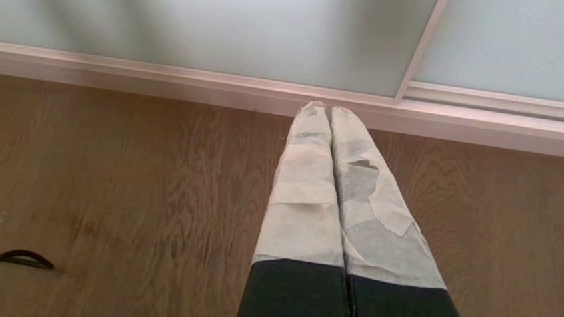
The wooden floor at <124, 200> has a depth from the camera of 712 mm.
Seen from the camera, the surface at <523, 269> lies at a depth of 667 mm.
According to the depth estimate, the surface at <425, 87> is 679 mm from the camera.
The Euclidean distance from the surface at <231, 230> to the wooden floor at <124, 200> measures 186 mm.
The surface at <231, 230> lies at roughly 692 mm from the camera.
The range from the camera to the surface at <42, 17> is 674 mm.
